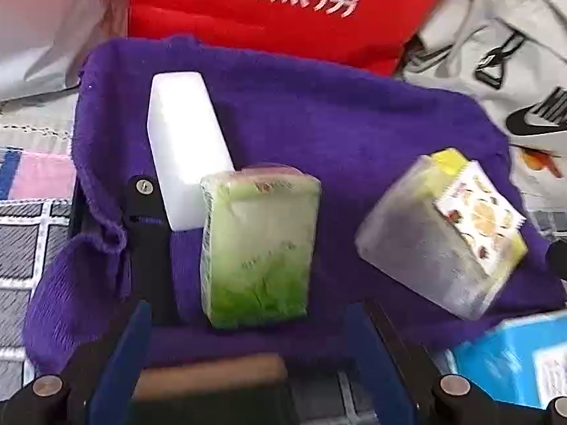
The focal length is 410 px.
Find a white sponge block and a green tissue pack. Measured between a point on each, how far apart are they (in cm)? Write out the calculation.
White sponge block: pixel (184, 138), depth ~ 20.4 cm
Green tissue pack: pixel (261, 252), depth ~ 18.9 cm
Offset across the image ~ 6.7 cm
Depth offset = 20.4 - 18.9 = 1.5 cm
Straight-line distance = sqrt(offset across the image**2 + depth offset**2) = sqrt(6.7**2 + 1.5**2) = 6.9 cm
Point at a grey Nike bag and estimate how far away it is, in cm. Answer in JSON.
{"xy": [524, 65], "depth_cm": 30.8}
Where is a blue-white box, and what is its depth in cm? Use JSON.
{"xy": [524, 365], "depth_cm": 18.2}
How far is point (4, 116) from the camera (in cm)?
24.2
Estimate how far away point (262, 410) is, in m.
0.140
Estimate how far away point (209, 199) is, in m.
0.181
